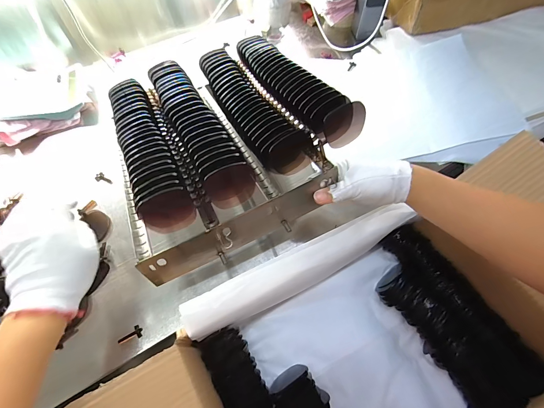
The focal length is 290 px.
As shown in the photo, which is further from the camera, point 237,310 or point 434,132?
point 434,132

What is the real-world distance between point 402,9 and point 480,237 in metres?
0.593

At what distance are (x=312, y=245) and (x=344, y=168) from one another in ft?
0.360

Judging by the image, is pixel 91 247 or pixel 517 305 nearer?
pixel 91 247

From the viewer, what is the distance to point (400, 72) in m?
0.603

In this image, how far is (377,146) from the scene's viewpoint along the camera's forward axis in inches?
21.21

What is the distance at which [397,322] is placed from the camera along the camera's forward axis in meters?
0.453

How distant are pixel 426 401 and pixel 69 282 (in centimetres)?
48.4

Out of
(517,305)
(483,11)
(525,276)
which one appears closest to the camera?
(525,276)

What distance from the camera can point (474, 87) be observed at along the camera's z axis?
0.546m

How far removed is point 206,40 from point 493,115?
2.056 feet

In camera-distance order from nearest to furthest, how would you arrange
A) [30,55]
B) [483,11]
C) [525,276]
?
1. [525,276]
2. [30,55]
3. [483,11]

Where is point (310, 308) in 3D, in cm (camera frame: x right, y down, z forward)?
(6.0, 16.5, 45.6)

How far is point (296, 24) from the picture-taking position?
73.5cm

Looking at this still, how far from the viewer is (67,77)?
0.573 m

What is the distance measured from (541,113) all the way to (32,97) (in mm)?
1045

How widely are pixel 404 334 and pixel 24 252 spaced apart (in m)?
0.510

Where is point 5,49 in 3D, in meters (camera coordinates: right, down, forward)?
(-0.547, -0.318, 0.590)

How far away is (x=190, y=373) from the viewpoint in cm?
32.5

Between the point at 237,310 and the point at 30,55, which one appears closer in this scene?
the point at 237,310

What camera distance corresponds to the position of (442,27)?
66.1 cm

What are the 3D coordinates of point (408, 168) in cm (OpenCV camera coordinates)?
(16.1, -4.2, 34.0)

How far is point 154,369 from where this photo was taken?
0.320m
